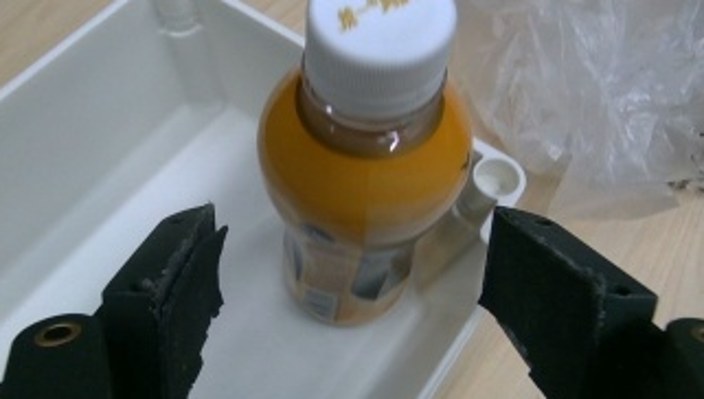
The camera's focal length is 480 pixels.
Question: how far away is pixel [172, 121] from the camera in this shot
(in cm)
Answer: ~27.3 centimetres.

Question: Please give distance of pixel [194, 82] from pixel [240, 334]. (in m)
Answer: ~0.143 metres.

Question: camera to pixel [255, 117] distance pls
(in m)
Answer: ~0.275 metres.

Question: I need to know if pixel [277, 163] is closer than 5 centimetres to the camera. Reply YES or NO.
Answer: NO.

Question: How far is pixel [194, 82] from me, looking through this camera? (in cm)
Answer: ~26.6 centimetres.

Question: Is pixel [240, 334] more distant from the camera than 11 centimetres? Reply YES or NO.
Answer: YES.

